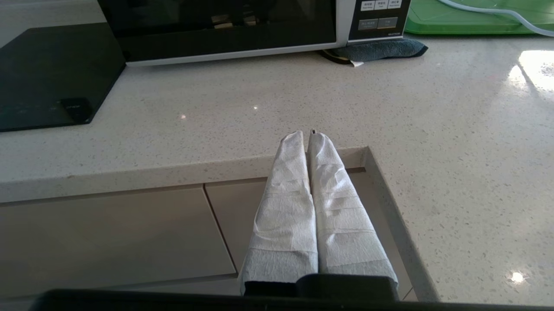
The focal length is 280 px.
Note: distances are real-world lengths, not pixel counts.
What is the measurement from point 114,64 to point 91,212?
0.971 ft

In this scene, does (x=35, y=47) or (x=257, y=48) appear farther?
(x=35, y=47)

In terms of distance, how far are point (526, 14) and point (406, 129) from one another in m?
0.46

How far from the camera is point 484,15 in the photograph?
1.820 ft

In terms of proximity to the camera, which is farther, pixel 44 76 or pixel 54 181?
pixel 44 76

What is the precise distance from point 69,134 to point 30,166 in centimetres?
6.4

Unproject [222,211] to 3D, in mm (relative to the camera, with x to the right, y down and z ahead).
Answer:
(-90, 88, 439)

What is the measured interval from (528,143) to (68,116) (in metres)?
0.64

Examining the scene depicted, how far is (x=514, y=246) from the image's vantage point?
24.5cm

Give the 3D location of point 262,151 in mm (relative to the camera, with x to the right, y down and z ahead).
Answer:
(-22, -5, 349)

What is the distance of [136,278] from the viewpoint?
556mm

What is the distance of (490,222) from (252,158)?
260mm

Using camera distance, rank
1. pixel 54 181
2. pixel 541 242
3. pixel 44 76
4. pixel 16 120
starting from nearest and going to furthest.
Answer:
1. pixel 541 242
2. pixel 54 181
3. pixel 16 120
4. pixel 44 76

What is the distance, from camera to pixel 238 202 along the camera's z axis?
424 millimetres

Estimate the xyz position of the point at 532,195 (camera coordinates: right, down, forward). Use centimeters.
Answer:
(26.0, 4.2, 28.0)

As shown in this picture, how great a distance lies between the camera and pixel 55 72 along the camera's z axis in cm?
51.7

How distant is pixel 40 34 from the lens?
25.12 inches

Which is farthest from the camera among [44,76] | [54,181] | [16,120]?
[44,76]

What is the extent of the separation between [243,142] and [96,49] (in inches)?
17.96

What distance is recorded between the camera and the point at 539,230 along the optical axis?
9.99 inches

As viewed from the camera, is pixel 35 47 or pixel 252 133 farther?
pixel 35 47

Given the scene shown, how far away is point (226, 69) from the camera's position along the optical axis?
0.50 meters

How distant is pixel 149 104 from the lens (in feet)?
1.44
